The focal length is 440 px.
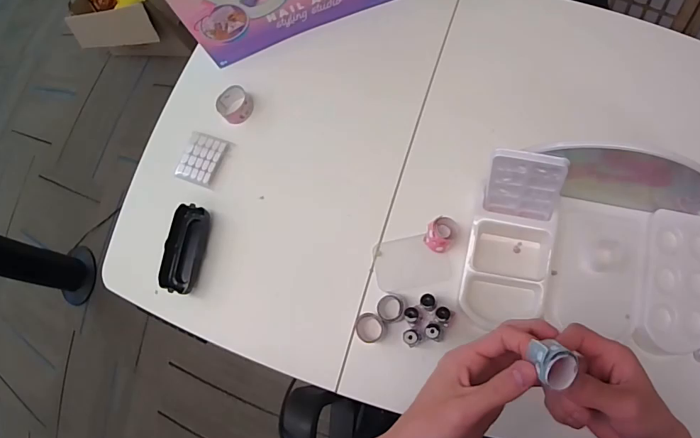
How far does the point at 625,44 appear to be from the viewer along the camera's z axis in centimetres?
48.4

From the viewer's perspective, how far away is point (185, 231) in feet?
1.848

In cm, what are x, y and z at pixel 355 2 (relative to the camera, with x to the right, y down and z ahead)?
(0.0, -31.6, 58.6)

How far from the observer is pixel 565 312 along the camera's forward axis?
15.82 inches

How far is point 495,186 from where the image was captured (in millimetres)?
408

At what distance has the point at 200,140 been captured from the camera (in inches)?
23.45

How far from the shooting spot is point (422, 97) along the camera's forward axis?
538 millimetres

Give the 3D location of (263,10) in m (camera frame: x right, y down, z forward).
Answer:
(-0.129, -0.288, 0.553)

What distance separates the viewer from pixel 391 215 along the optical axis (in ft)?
1.653

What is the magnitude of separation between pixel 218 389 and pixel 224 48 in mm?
1115

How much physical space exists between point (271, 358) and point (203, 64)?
1.511ft

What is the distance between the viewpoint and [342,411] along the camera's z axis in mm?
682

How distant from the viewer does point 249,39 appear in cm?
60.1

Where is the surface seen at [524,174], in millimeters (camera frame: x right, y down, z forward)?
(159, -41, 377)
